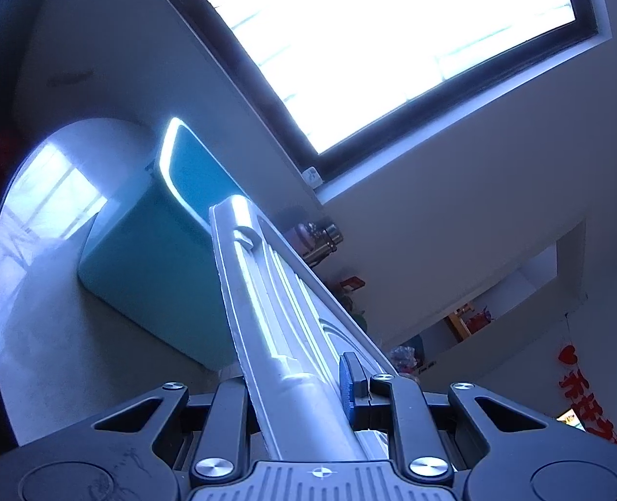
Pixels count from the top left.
(1) If you measured from the camera, would the spot at pixel 558,298 or the spot at pixel 328,231 be closer? Format: JSON
Solution: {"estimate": "spot at pixel 328,231"}
(2) Which has the lower depth value, the spot at pixel 42,277 or the spot at pixel 570,318? Format: JSON
Solution: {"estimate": "spot at pixel 42,277"}
(3) What's the distance to the spot at pixel 51,312 from the camera position in cm? Format: JSON
Solution: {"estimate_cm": 31.7}
